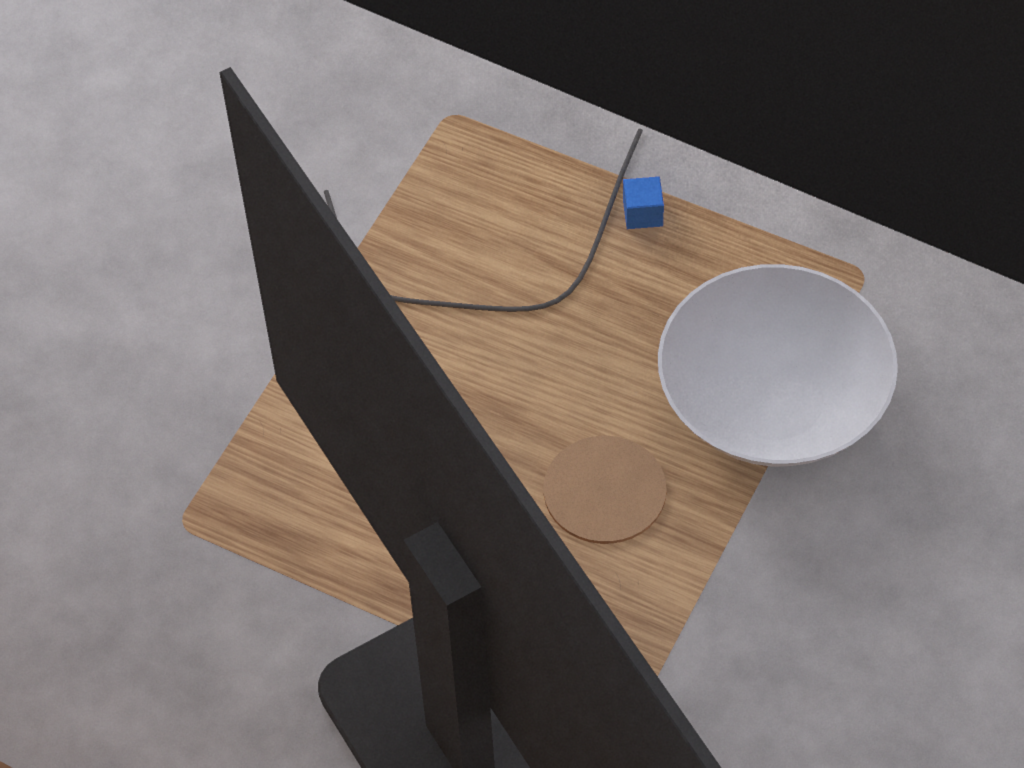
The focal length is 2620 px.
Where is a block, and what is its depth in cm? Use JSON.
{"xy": [643, 202], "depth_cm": 210.6}
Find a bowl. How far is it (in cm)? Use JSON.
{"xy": [777, 364], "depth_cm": 204.9}
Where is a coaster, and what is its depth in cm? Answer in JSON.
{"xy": [604, 489], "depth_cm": 199.1}
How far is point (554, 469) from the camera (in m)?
2.00
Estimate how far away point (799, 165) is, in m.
2.66
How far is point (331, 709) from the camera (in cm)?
189.0
